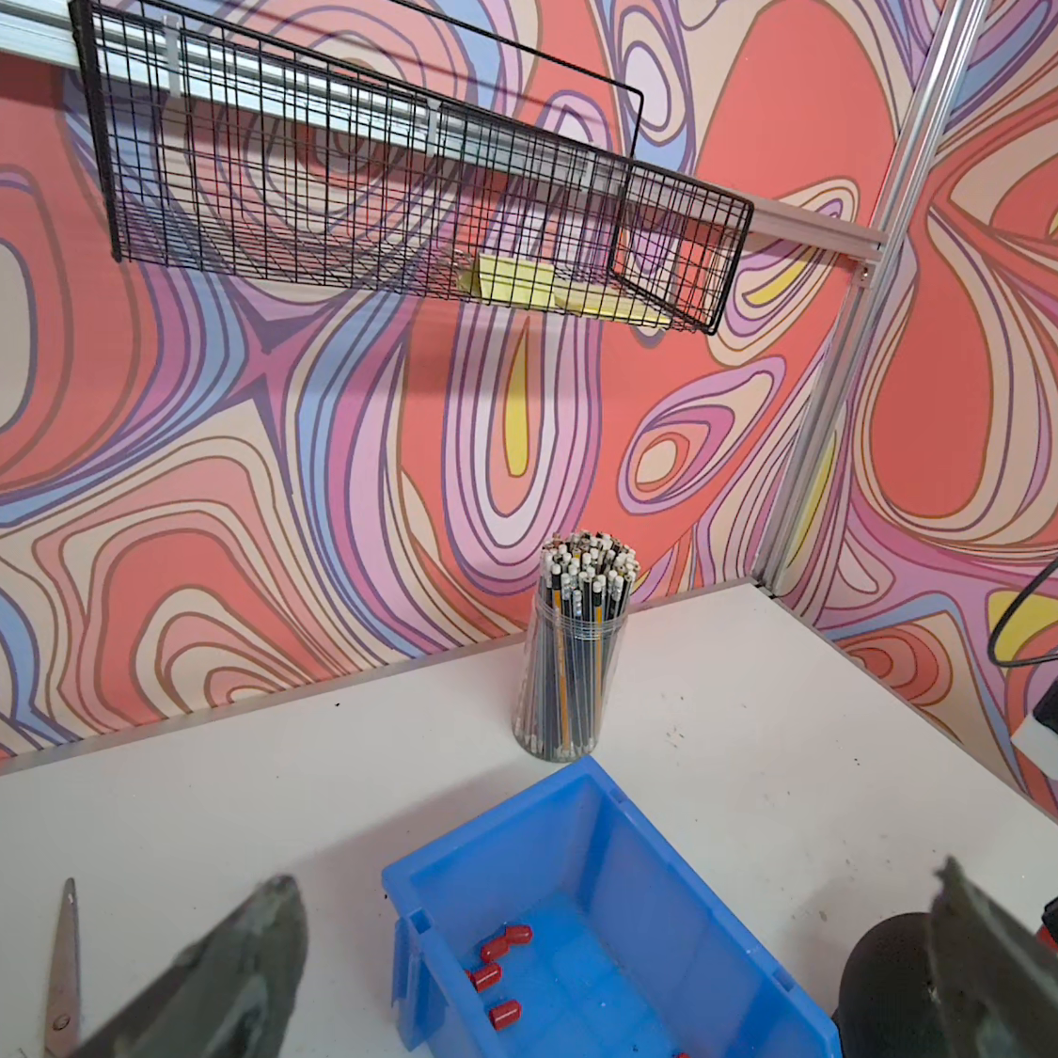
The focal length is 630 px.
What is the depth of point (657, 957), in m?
0.41
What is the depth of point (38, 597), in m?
0.46
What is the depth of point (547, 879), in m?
0.46
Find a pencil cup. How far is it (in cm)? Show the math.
Pixel: (571, 648)
Edges: (524, 672), (605, 692)
Size in the image = sqrt((605 - 524)^2 + (692 - 672)^2) = 83 px
Real size: about 7.3 cm
Depth = focal length * real size / size in the image = 630 * 7.3 / 83 = 55.4 cm
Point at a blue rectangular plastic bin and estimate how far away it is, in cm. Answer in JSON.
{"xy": [639, 977], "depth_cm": 43.0}
